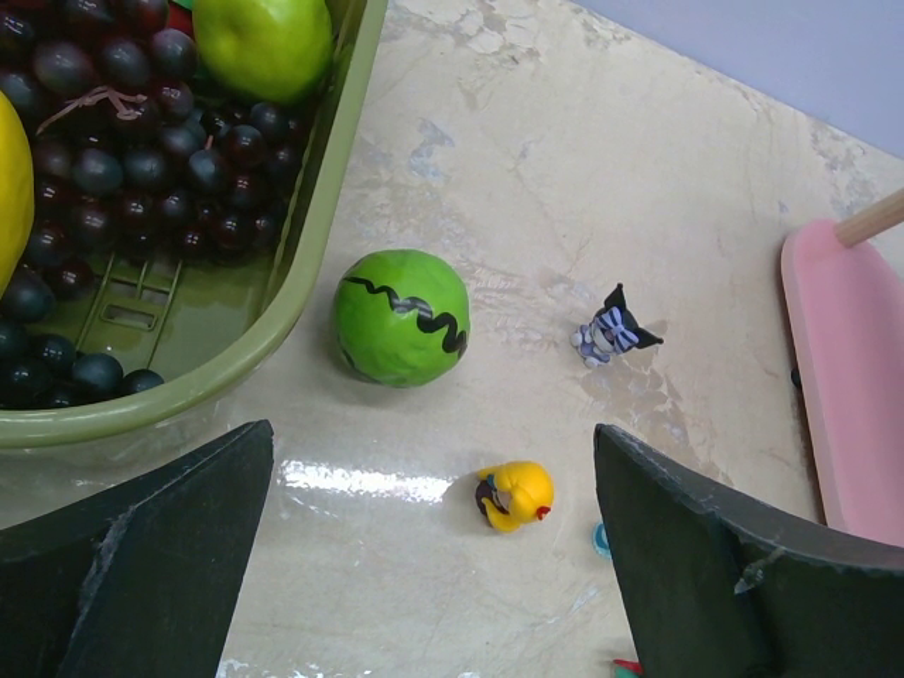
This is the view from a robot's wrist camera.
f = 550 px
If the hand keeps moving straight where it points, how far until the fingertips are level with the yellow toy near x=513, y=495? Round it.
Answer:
About 0.06 m.
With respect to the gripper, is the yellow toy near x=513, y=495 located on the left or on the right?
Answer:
Right!
